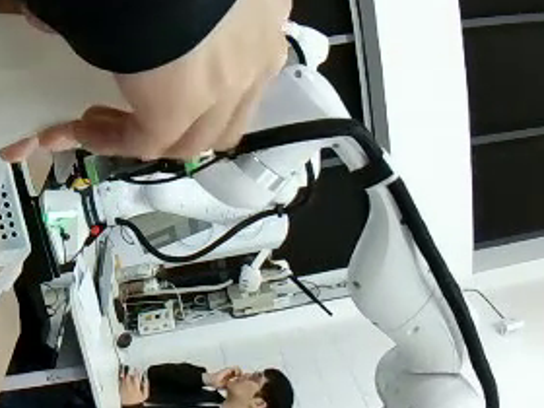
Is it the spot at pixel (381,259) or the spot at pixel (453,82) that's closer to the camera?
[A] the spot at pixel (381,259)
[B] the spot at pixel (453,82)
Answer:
[A] the spot at pixel (381,259)
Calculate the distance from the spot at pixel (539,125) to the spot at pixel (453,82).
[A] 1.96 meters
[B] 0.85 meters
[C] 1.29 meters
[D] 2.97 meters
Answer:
[B] 0.85 meters
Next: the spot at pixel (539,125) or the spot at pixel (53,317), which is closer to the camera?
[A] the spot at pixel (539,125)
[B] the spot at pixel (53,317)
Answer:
[B] the spot at pixel (53,317)
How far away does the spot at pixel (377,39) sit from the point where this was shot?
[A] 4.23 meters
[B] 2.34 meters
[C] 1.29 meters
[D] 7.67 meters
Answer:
[A] 4.23 meters
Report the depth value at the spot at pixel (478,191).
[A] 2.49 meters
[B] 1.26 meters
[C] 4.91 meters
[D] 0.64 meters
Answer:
[C] 4.91 meters
